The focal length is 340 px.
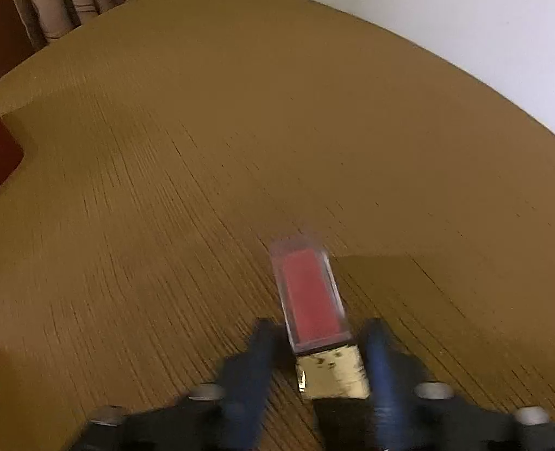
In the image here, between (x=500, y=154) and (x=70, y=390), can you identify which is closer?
(x=70, y=390)

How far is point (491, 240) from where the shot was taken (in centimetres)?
14.4

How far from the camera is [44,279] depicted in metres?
0.162

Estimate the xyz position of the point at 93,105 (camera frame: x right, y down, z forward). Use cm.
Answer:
(-16.9, -10.9, 25.8)

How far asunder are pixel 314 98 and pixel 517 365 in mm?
202

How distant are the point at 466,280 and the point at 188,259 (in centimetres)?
13.2

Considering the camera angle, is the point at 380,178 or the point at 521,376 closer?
the point at 521,376

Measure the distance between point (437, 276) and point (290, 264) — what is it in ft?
0.222

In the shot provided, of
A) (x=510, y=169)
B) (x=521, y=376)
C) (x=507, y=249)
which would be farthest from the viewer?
(x=510, y=169)

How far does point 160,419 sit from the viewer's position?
0.067m

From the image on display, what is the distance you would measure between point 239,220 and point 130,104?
0.164 metres

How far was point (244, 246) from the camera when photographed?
0.520 feet

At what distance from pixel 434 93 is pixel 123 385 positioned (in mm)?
267

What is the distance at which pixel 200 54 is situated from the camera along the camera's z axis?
0.282 m

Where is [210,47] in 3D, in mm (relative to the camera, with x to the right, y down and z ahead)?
(-70, -171, 289)

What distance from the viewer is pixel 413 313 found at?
0.426 ft

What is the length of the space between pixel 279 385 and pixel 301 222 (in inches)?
3.03

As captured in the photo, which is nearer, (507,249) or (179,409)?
(179,409)

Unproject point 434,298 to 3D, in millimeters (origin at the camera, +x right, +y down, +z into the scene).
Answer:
(68, 32, 132)

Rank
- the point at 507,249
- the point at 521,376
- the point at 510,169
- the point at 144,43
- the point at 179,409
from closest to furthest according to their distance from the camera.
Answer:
the point at 179,409
the point at 521,376
the point at 507,249
the point at 510,169
the point at 144,43

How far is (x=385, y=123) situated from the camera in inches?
7.84

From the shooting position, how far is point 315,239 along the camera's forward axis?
0.510 ft

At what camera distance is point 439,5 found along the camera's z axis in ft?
0.803
